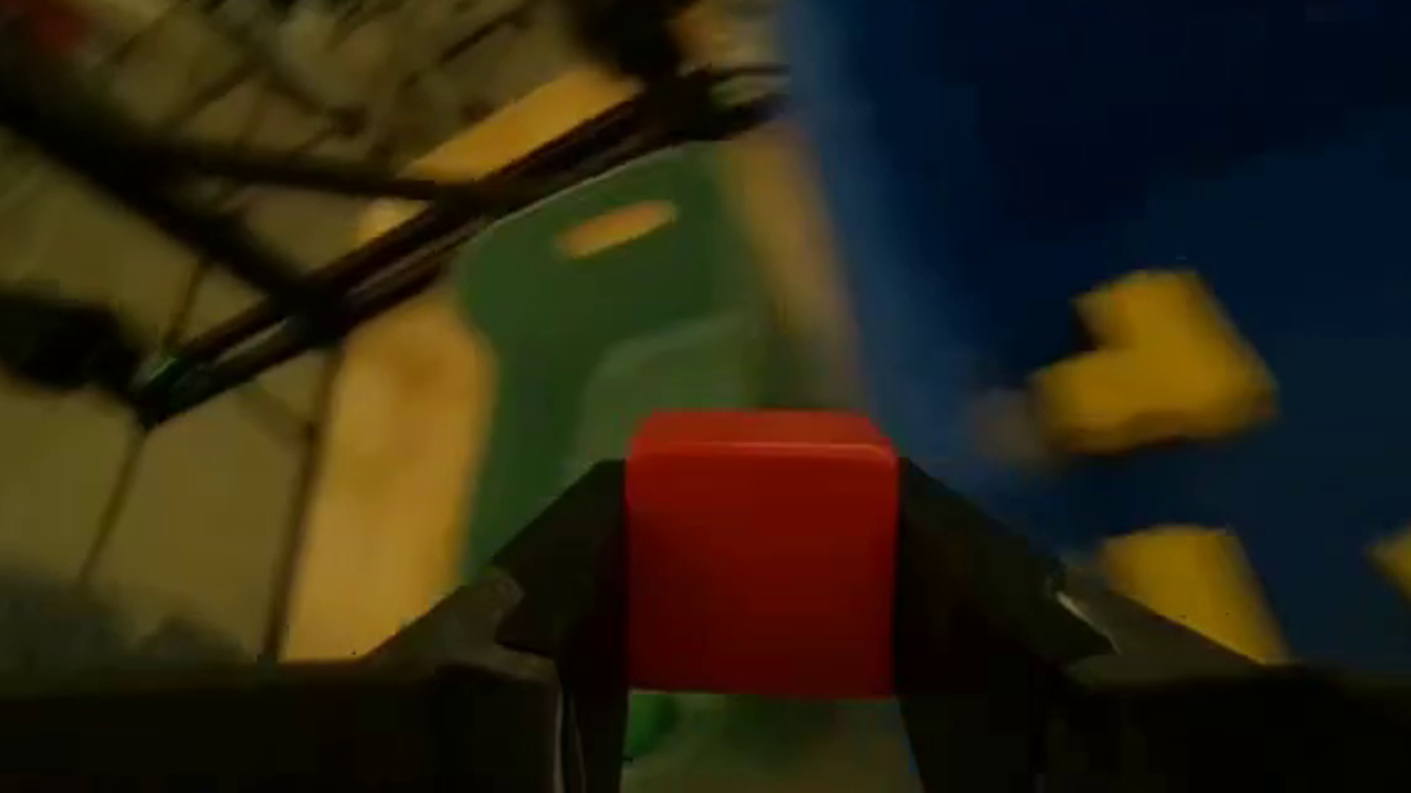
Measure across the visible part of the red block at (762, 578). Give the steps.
Actual size ≈ 3.2 cm
Edges: (762, 413), (762, 695)
Size in pixels = 695 − 413 = 282 px
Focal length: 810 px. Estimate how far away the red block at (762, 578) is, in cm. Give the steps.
Depth = focal length × actual size ÷ size in pixels = 810 × 3.2 ÷ 282 = 9.2 cm
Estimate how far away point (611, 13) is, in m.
0.47
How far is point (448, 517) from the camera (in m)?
0.53
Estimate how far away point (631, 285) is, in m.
0.45
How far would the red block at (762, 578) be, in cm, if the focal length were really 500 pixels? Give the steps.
Depth = focal length × actual size ÷ size in pixels = 500 × 3.2 ÷ 282 = 5.7 cm
